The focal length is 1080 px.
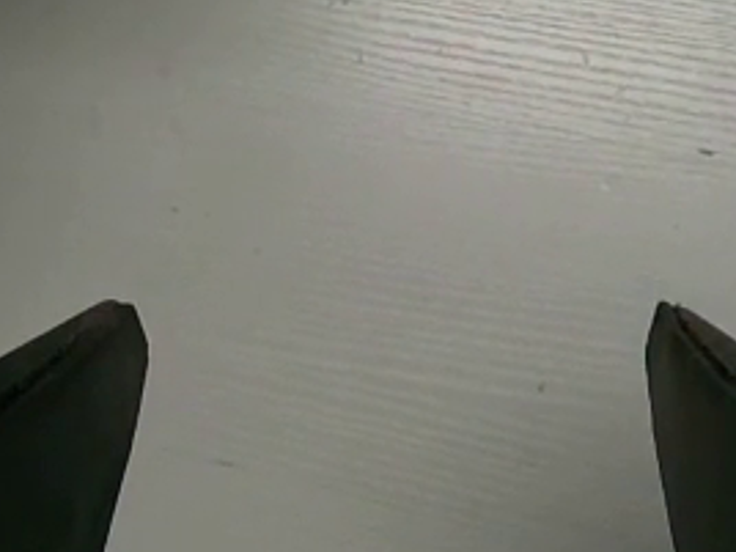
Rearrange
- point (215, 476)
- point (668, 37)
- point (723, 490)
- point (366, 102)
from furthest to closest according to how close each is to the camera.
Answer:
point (215, 476), point (366, 102), point (668, 37), point (723, 490)

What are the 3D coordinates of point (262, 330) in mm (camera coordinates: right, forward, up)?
(-38, 404, -20)

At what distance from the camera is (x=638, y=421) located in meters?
0.365

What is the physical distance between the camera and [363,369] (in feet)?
1.291

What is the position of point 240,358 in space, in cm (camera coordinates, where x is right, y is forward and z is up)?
(-4.7, 40.7, -3.0)

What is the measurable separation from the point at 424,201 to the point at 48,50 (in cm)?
16.3

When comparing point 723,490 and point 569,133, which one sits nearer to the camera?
point 723,490

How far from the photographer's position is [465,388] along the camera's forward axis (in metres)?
0.383

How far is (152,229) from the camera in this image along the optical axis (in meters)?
0.415

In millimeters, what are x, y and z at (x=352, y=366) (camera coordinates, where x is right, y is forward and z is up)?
(-5, 395, -32)

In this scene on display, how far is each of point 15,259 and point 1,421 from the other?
0.343m

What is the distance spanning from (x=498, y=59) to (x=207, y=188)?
11.9 cm

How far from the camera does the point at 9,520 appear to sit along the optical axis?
0.359 feet

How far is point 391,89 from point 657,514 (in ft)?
0.573

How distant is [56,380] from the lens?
12.1cm

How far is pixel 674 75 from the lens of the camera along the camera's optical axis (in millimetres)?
355

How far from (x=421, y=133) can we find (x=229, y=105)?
0.246 feet

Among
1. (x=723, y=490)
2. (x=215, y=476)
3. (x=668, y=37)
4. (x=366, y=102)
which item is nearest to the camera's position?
(x=723, y=490)

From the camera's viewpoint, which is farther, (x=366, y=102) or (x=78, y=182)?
(x=78, y=182)

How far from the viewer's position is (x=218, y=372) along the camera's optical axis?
0.410 m

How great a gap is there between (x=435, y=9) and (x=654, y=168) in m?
0.096

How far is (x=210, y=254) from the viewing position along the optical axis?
1.341 feet
